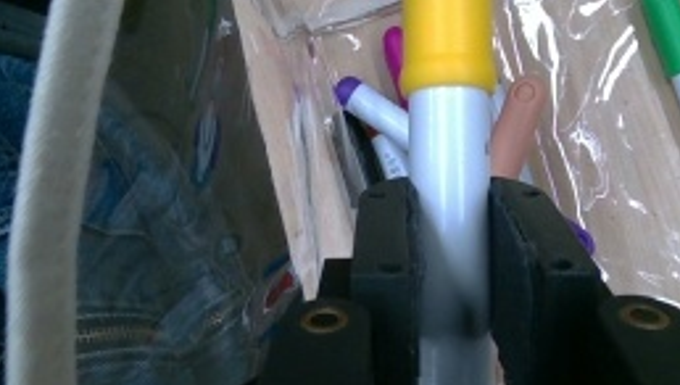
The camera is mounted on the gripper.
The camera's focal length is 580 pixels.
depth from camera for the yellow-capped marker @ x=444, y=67 102 millimetres
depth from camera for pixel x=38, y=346 91 millimetres
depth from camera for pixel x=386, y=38 273 millimetres
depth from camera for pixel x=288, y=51 291 millimetres
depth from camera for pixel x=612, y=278 261 millimetres
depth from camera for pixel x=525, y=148 227 millimetres
